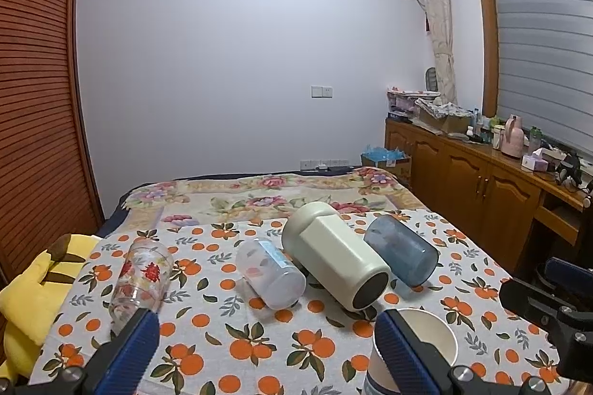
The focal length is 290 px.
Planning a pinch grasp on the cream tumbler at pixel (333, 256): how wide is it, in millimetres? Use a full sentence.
The real width of the cream tumbler at pixel (333, 256) is roughly 72 millimetres.
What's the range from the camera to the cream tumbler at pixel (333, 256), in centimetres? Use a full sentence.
The camera is separated from the cream tumbler at pixel (333, 256) by 32.5 centimetres.
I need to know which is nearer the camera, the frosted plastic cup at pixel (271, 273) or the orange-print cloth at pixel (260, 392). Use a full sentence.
In the comparison between the frosted plastic cup at pixel (271, 273) and the orange-print cloth at pixel (260, 392), the closer to the camera is the orange-print cloth.
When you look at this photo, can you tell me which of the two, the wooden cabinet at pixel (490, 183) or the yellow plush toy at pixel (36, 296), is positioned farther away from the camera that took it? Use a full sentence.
When the wooden cabinet at pixel (490, 183) and the yellow plush toy at pixel (36, 296) are compared by camera distance, the farther is the wooden cabinet.
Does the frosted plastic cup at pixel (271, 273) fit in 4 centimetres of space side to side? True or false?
false
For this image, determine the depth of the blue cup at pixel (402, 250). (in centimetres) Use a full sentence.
From the viewpoint of this photo, the blue cup at pixel (402, 250) is 35.6 centimetres away.
